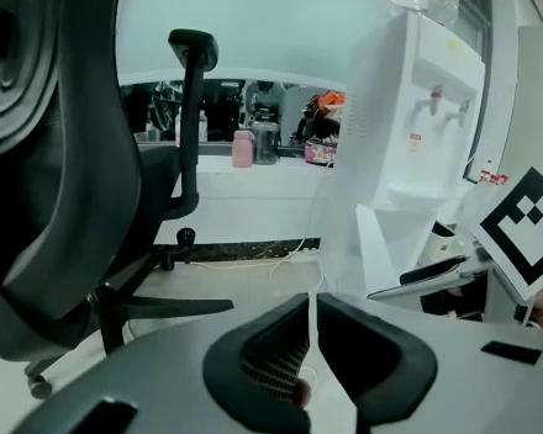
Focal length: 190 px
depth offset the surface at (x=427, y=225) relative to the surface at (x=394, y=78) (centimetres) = 19.8
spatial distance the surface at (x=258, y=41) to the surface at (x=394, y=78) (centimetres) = 76.2
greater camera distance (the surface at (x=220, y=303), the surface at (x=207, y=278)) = surface at (x=207, y=278)
